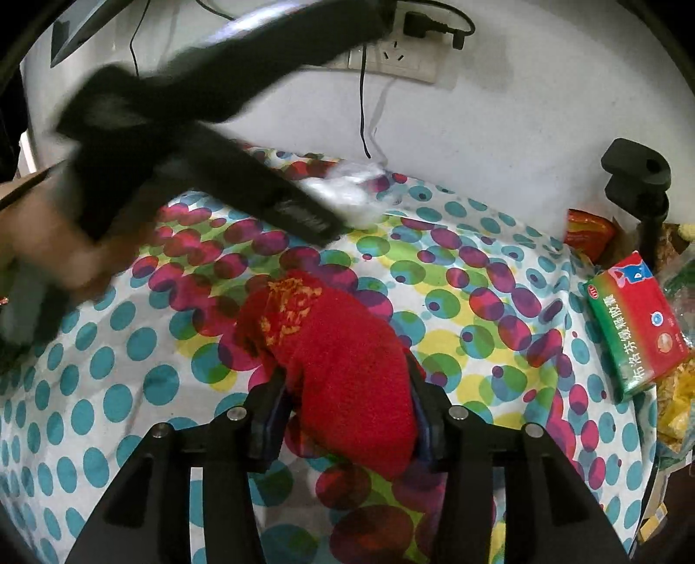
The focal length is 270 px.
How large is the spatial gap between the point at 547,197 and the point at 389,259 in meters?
0.21

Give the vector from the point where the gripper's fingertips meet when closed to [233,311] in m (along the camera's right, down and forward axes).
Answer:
(-0.069, -0.027, 0.021)

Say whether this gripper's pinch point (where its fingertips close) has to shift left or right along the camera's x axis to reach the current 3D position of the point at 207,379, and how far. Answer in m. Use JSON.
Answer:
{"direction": "left", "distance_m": 0.074}

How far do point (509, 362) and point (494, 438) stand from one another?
93mm

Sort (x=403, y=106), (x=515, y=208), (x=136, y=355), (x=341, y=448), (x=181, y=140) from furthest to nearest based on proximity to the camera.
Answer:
(x=515, y=208)
(x=403, y=106)
(x=136, y=355)
(x=341, y=448)
(x=181, y=140)

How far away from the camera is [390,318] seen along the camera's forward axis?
15.5cm

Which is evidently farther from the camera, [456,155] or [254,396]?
[456,155]

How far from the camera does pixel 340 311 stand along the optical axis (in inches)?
3.89

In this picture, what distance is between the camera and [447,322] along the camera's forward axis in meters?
0.16

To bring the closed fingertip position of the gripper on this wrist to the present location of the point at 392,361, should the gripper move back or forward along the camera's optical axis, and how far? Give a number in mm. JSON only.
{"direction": "back", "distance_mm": 39}

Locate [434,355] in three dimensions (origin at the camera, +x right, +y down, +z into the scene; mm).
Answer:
(49, 34, 141)

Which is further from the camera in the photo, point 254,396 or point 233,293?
point 233,293

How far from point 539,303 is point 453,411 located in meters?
0.16

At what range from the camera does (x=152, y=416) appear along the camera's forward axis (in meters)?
0.10

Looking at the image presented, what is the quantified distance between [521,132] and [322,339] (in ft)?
0.88

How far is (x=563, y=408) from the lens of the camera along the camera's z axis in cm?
11.7

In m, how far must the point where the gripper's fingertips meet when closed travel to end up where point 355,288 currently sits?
0.06

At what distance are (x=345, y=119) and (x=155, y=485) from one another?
310 millimetres

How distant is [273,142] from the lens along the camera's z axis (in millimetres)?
280

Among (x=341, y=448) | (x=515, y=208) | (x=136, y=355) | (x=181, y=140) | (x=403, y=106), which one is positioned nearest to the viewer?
(x=181, y=140)

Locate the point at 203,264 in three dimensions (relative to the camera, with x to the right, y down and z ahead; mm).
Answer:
(-104, -21, 172)

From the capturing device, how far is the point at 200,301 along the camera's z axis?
15.2 centimetres

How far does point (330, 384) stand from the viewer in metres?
0.08

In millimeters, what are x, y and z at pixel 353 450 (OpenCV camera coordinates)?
(2, 51, 77)

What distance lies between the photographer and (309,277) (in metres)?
0.11

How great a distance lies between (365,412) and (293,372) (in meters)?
0.03

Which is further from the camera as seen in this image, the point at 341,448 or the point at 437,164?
the point at 437,164
